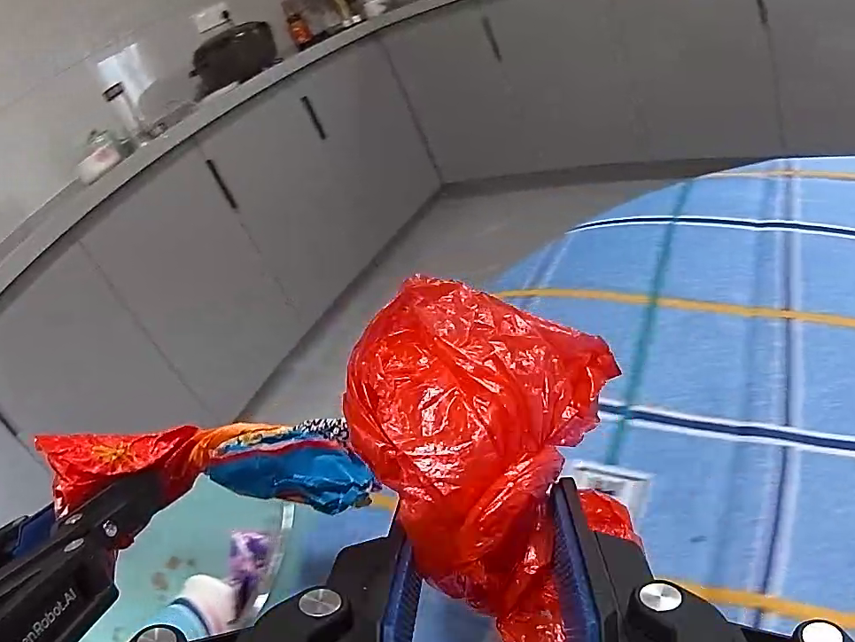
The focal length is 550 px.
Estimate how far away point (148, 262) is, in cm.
108.2
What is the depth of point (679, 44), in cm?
129.1
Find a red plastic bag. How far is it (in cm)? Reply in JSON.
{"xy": [466, 390], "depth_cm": 10.2}
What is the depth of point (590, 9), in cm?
131.7
